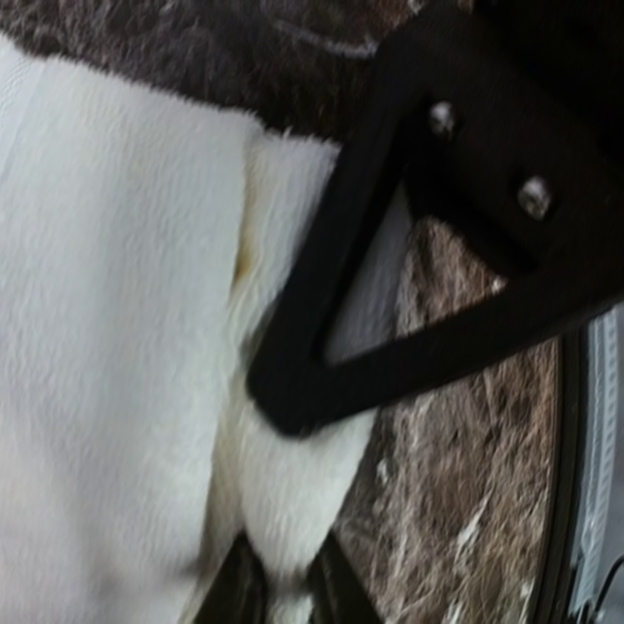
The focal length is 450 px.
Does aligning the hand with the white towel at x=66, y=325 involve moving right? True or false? false
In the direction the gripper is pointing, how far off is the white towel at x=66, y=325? 1.3 centimeters
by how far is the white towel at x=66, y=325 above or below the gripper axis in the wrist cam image up 5.1 centimeters
